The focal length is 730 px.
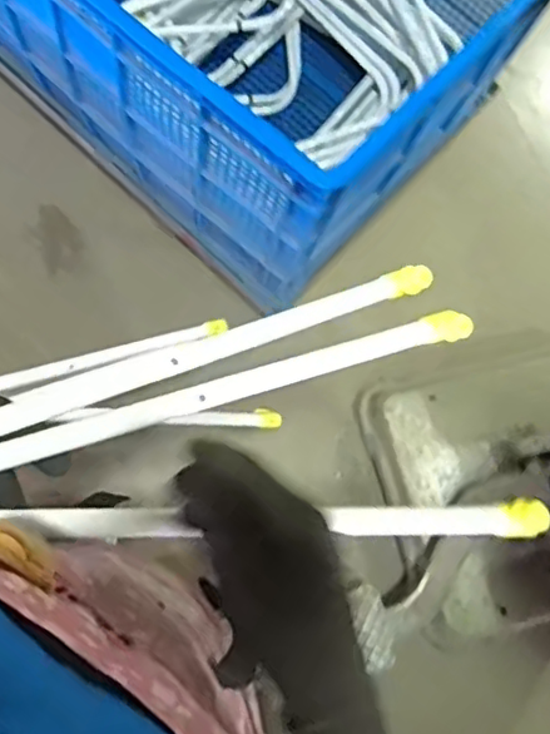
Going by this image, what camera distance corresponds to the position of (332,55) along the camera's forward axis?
1.487 meters

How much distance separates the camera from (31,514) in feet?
1.351

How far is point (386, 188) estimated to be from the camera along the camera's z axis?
1.286 m

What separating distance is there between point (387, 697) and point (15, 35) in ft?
4.780

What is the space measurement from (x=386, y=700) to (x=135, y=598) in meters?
1.241

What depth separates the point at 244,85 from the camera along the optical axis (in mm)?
1470

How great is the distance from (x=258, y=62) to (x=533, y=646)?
127.1 cm

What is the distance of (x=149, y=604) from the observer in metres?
0.416

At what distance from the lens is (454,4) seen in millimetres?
1409

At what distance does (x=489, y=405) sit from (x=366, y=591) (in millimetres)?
417

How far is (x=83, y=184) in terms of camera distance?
1.501 metres

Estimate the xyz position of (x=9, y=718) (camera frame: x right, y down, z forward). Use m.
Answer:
(-0.079, 0.101, 0.215)

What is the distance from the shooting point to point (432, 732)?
149.2cm

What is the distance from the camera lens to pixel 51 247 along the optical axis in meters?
1.503

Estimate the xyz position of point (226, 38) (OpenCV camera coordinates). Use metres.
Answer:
(-0.105, -0.672, 1.409)

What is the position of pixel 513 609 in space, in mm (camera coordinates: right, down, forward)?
(403, 412, 1377)

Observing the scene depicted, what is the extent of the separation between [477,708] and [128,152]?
1234mm
